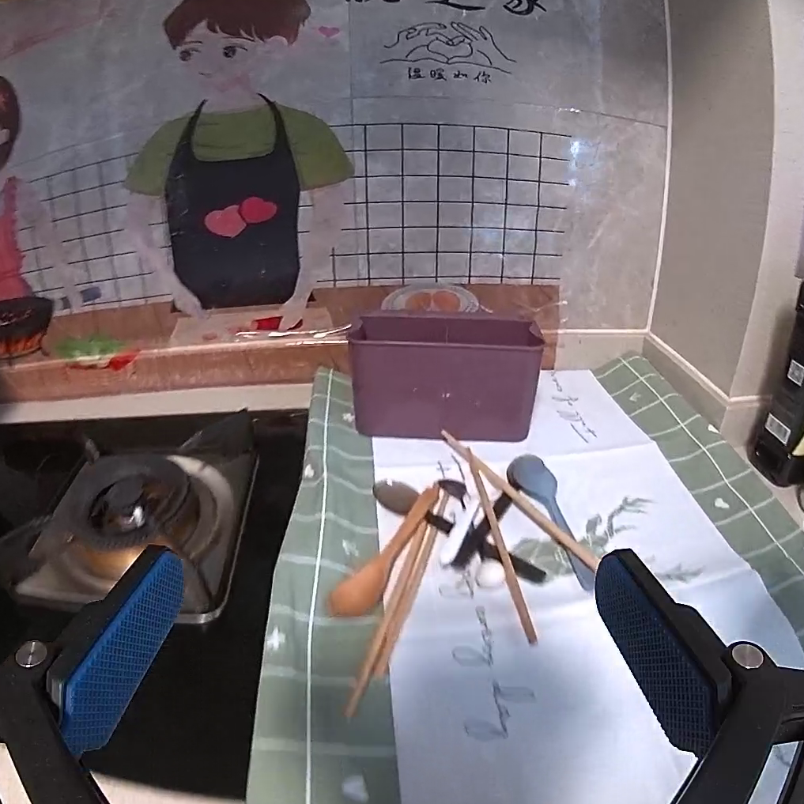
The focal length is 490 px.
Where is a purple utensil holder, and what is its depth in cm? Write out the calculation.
Pixel: (463, 374)
Opposite edges: (352, 374), (537, 378)
Size in pixels = √((537 − 352)² + (378 − 374)²) = 185 px
Actual size ≈ 17.9 cm
Depth = focal length × actual size / size in pixels = 490 × 17.9 / 185 = 47.4 cm
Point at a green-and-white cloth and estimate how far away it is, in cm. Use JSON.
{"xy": [322, 791], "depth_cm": 19.3}
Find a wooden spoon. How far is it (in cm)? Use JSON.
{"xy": [362, 588], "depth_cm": 32.0}
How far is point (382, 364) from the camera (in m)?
0.458
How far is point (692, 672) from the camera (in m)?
0.060
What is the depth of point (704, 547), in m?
0.336
